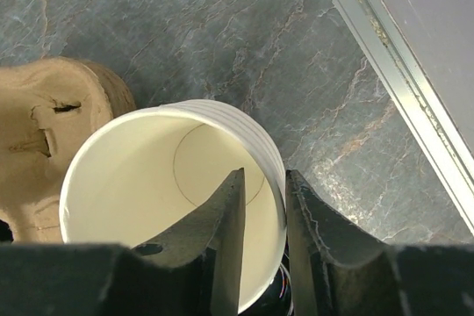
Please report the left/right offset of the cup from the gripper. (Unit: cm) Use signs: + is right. -5.4
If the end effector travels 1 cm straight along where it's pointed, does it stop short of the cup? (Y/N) Y
